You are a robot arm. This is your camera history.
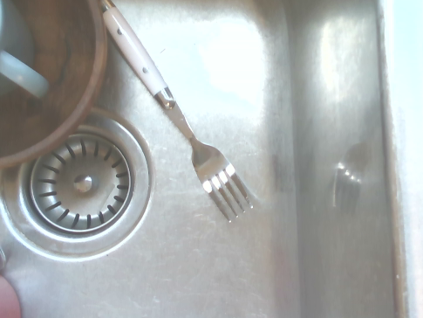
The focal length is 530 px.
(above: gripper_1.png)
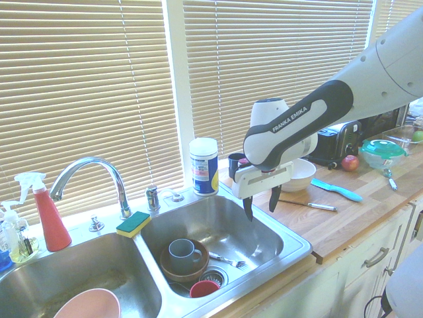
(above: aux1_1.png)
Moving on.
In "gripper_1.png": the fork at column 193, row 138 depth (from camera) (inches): 16.1
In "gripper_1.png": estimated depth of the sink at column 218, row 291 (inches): 15.8
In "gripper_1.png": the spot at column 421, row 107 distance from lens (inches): 8.6
